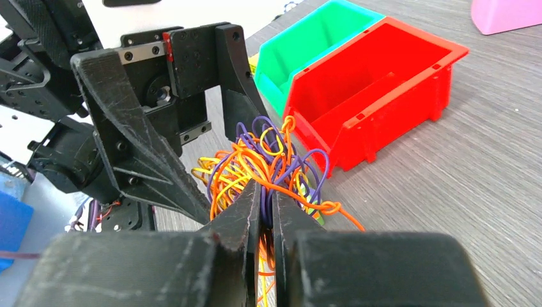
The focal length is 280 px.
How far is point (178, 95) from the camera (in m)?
0.215
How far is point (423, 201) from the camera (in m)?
0.272
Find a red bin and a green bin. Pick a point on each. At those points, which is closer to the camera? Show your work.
Red bin: pixel (371, 91), depth ≈ 38.4 cm
Green bin: pixel (339, 19), depth ≈ 42.9 cm
Comparison: 38.4 < 42.9
Answer: red bin
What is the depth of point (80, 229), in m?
0.464
